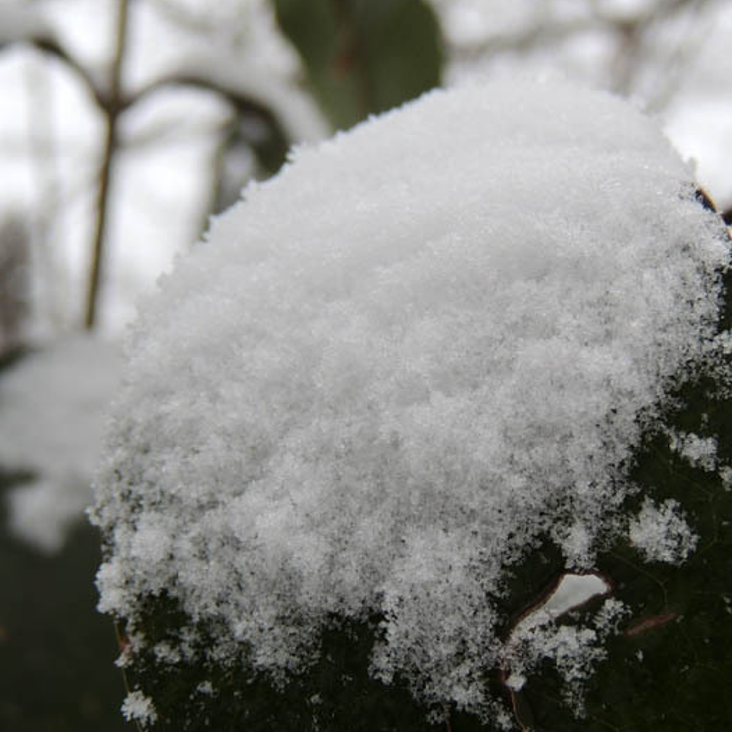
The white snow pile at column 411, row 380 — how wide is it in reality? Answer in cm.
~5.2 centimetres
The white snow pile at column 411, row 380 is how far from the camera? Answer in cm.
~7.6 centimetres
